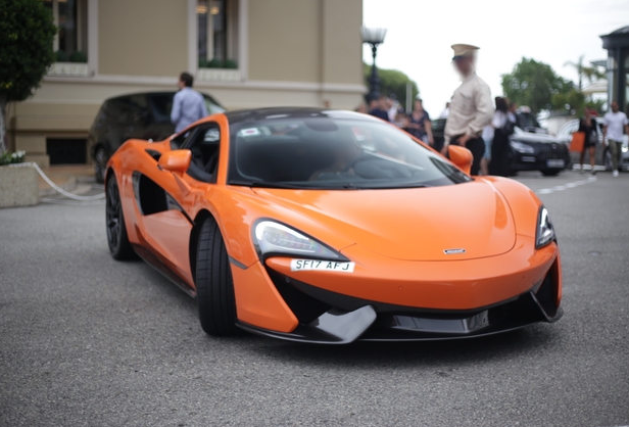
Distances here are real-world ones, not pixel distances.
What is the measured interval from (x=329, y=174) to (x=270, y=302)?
1.17 metres

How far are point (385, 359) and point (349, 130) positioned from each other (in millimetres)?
1792

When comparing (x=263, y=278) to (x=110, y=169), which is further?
(x=110, y=169)

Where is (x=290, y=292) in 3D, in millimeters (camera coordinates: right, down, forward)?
(-106, 348, 3755)

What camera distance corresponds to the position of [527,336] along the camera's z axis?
4205 millimetres

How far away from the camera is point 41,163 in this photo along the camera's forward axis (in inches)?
728

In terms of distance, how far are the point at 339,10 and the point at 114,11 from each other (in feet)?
18.0

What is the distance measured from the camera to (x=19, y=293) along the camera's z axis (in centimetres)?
543

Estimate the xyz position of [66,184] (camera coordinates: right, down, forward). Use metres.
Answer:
(-3.80, -0.45, 13.08)

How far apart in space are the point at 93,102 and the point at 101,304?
14.7m

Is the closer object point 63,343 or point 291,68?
point 63,343

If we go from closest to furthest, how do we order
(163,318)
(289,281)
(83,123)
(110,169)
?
(289,281), (163,318), (110,169), (83,123)

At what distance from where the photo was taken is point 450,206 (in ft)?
14.0

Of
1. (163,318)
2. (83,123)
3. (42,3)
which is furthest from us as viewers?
(83,123)

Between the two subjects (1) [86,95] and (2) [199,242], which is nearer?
(2) [199,242]

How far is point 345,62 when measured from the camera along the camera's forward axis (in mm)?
21272

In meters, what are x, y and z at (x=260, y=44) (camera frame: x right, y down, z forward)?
(-1.30, -4.09, 20.63)

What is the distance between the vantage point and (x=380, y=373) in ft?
12.0

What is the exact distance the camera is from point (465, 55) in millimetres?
7563

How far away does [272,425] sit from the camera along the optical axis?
3.04 meters

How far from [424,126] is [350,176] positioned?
552 inches

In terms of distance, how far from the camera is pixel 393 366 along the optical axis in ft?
12.3

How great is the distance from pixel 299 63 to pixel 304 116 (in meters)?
16.0
